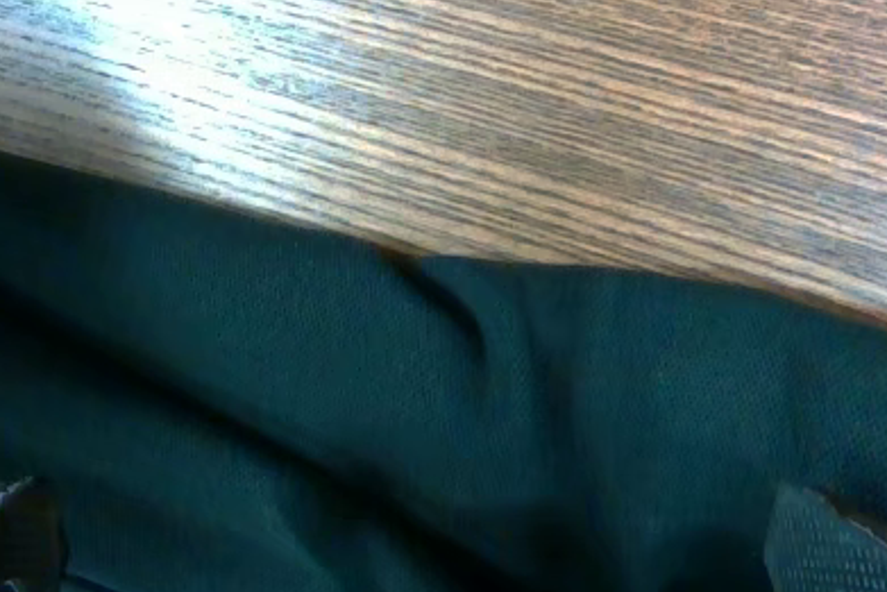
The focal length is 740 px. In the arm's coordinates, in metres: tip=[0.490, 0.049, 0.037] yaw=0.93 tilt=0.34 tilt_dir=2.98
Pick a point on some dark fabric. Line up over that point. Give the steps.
Dark fabric: pixel (436, 454)
Where the gripper would land: (472, 405)
Offset right in the image: about -0.007 m
Offset up in the image: about -0.011 m
Image right, in the arm's axes = (cos(yaw), sin(yaw)) = (cos(0.93), sin(0.93)) = (0.598, 0.802)
Image up, in the arm's axes = (-sin(yaw), cos(yaw)) = (-0.802, 0.598)
Move = offset right * image right + offset up * image up = -0.007 * (0.598, 0.802) + (-0.011) * (-0.802, 0.598) = (0.005, -0.012) m
Goal = tip + move = (0.490, 0.049) + (0.005, -0.012) = (0.495, 0.037) m
Distance to move = sqrt(0.005^2 + (-0.012)^2) = 0.013 m
Lined up already (within 0.02 m)? 0.013 < 0.02, so yes
